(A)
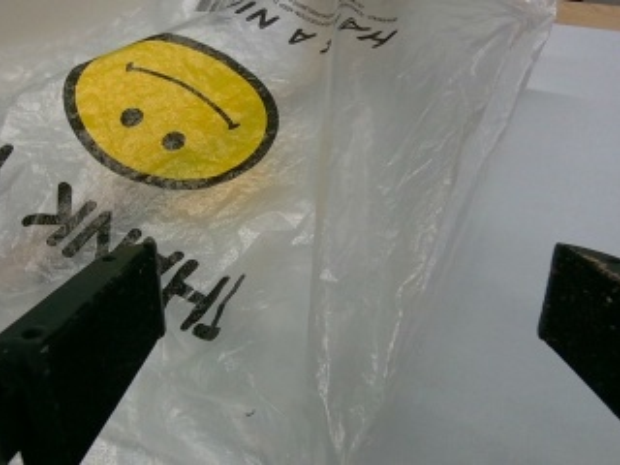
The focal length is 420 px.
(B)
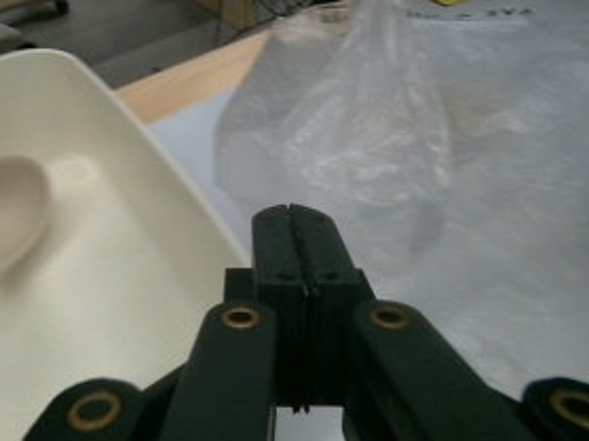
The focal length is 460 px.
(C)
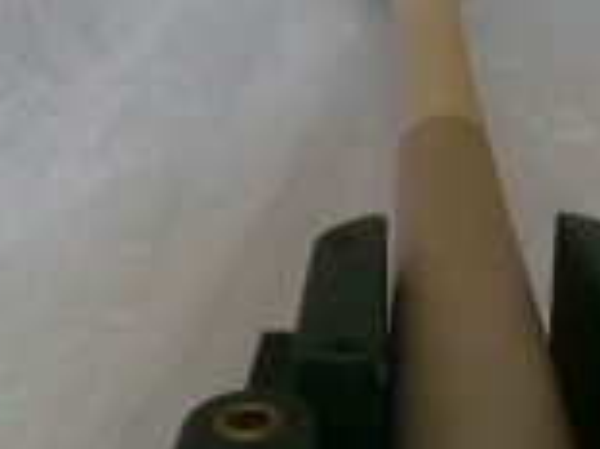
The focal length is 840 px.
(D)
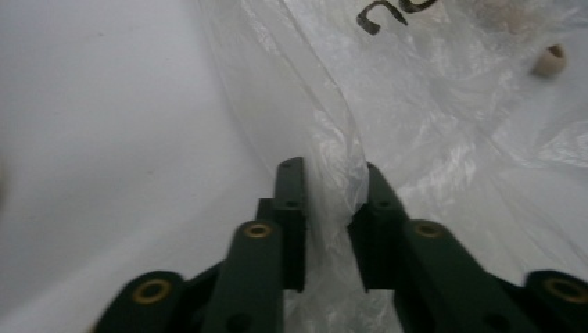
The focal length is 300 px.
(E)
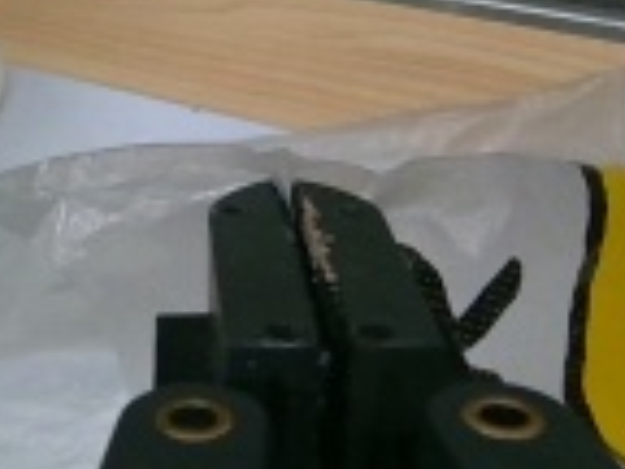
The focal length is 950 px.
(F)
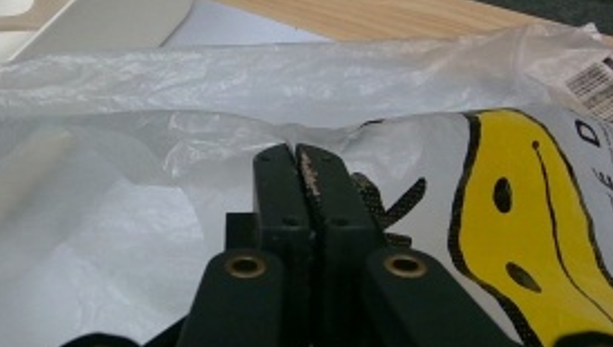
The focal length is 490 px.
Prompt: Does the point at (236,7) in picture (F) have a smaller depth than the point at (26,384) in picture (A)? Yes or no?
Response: no

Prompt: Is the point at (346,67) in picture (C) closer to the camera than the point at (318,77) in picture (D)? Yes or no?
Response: no

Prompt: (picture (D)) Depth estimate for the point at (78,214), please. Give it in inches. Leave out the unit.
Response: 4.2

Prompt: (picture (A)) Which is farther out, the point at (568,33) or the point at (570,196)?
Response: point at (568,33)

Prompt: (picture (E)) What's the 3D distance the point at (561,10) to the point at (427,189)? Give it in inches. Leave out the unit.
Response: 38.7

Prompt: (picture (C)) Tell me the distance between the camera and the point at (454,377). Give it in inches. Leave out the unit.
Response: 3.3

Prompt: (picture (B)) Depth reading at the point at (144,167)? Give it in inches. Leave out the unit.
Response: 10.2

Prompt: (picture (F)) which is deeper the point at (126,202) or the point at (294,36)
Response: point at (294,36)

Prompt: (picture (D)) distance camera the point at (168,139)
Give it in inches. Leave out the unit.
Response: 4.9

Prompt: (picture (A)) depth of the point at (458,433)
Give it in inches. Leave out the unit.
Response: 5.6

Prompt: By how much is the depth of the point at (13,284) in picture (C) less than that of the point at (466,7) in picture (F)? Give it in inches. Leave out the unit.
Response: 8.1

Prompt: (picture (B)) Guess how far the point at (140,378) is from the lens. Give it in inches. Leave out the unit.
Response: 9.7

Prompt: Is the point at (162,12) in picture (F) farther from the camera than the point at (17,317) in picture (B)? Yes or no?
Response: yes

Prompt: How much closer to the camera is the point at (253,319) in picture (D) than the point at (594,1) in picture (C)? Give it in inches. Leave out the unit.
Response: 6.6

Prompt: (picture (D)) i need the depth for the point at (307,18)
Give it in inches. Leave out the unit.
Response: 6.6

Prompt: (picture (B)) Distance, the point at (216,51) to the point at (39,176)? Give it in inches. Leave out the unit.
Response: 11.1

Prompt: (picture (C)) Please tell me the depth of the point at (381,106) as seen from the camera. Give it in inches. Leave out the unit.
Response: 7.6

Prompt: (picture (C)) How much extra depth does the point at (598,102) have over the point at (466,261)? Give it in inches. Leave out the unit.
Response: 3.5

